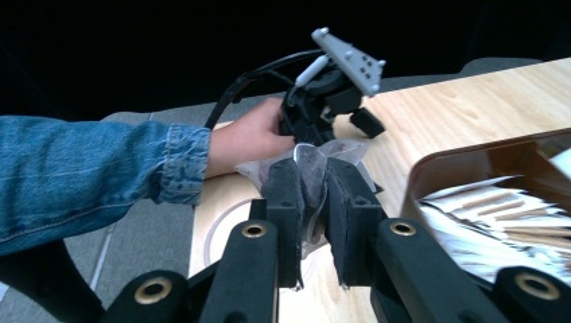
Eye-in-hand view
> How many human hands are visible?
One hand
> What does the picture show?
A black gripper holds a crumpled piece of translucent plastic over a light wooden table, while a person in a denim sleeve grips another black device behind it.
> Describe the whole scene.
A black two-jaw gripper in the foreground pinches a thin, see-through plastic item above a light wood tabletop. Beyond it, a hand reaching in from the left in a denim sleeve holds a black device with a pale bracket and a cable. On the right is a brown container filled with white paper-wrapped items, and the background is dark.
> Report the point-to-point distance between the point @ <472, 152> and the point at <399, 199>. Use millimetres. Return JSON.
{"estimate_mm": 79}
